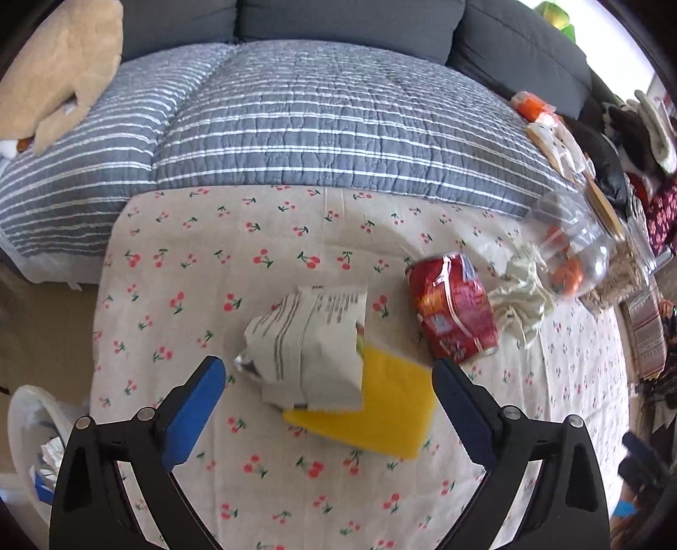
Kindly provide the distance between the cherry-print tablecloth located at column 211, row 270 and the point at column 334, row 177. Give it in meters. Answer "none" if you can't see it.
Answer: 0.147m
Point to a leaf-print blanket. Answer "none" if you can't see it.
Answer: none
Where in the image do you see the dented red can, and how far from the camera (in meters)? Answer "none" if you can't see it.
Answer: column 455, row 306, 0.167m
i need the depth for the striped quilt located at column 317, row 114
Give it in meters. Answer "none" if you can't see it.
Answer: 0.224m
